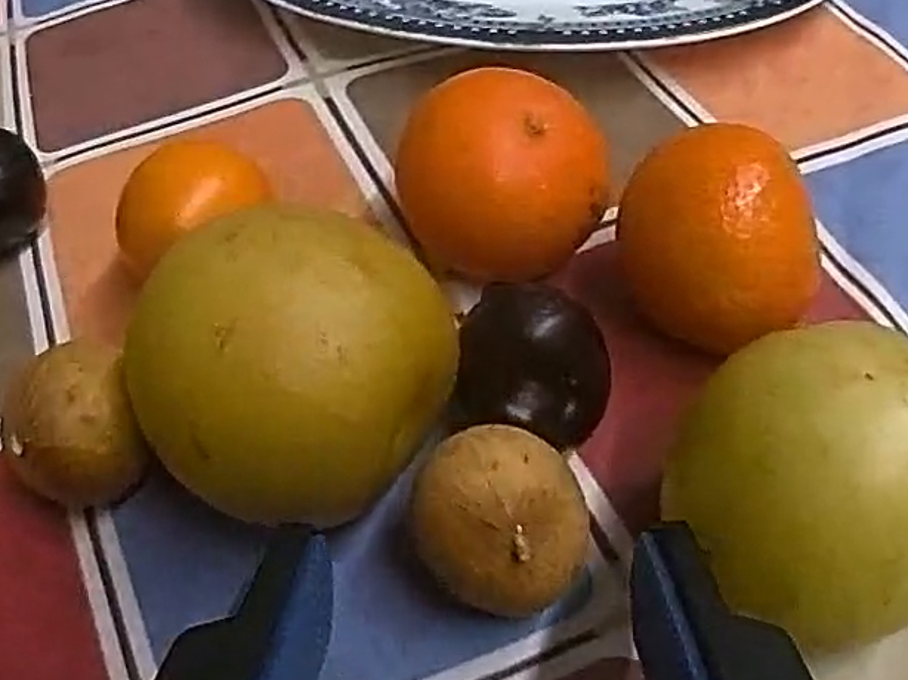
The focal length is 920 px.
Prompt: What gripper opening do I need for the small brown round fruit located at [496, 501]?
a. 5.0 cm
b. 1.1 cm
c. 2.4 cm
Response: c.

Prompt: Which is at a greater distance from the camera, the small brown round fruit located at [496, 501] or the small orange fruit located at [717, 241]?
a. the small brown round fruit
b. the small orange fruit
Response: b.

